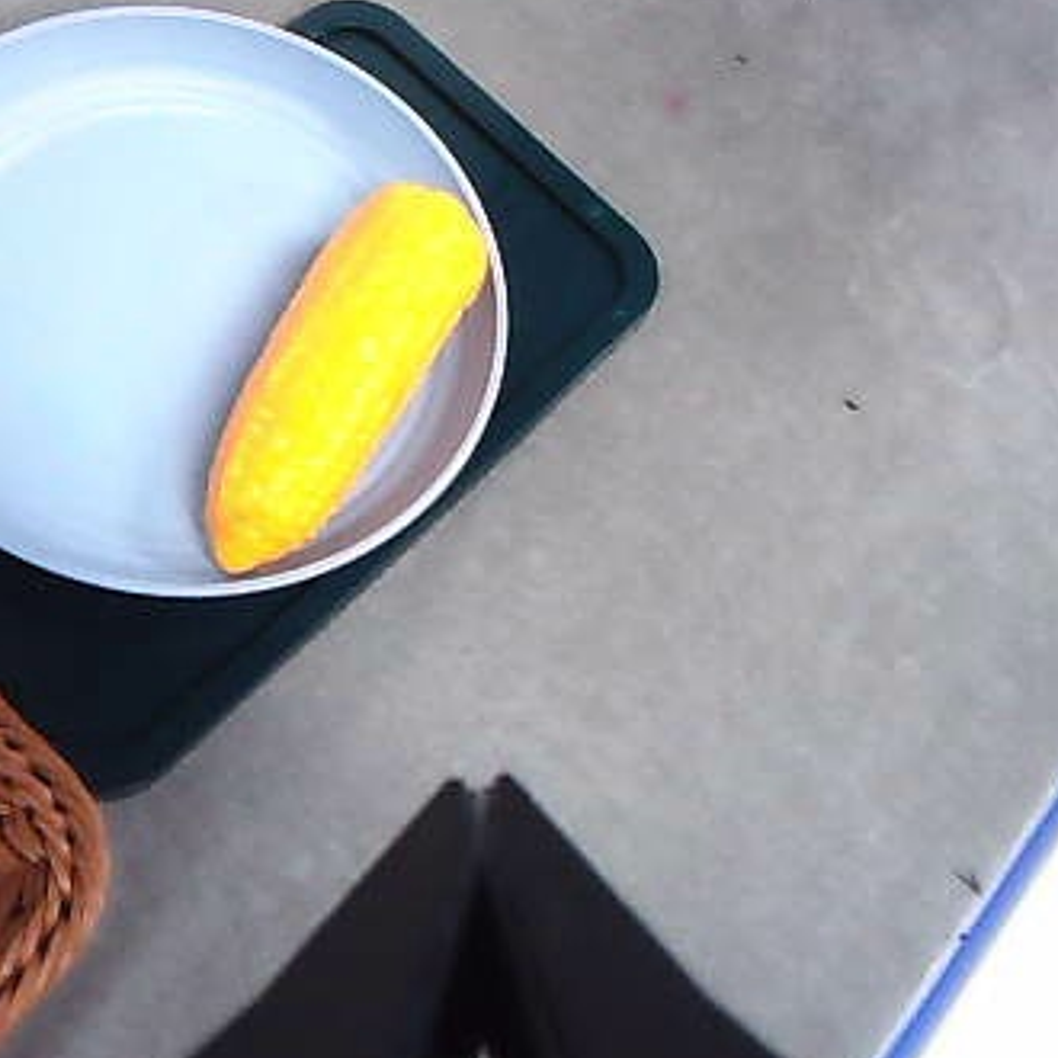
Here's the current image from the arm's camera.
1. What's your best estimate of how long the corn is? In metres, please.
About 0.141 metres.
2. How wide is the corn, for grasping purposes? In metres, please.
About 0.046 metres.
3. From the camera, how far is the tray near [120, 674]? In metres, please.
About 0.423 metres.
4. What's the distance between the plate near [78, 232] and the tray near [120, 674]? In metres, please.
About 0.151 metres.
